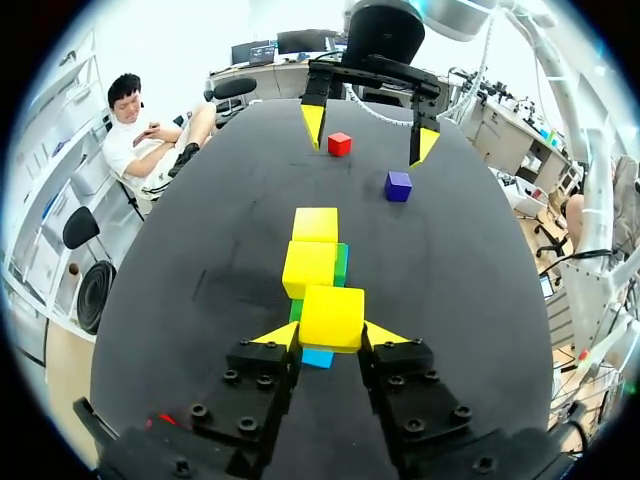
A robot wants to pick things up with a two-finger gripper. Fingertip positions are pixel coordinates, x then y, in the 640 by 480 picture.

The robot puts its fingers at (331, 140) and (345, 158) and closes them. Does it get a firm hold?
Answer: Yes

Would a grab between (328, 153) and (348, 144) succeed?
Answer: Yes

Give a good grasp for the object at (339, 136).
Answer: [[323, 147], [355, 150]]

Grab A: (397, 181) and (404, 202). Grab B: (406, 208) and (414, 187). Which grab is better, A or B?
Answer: A

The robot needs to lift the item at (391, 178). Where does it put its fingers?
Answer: [[378, 189], [412, 192]]

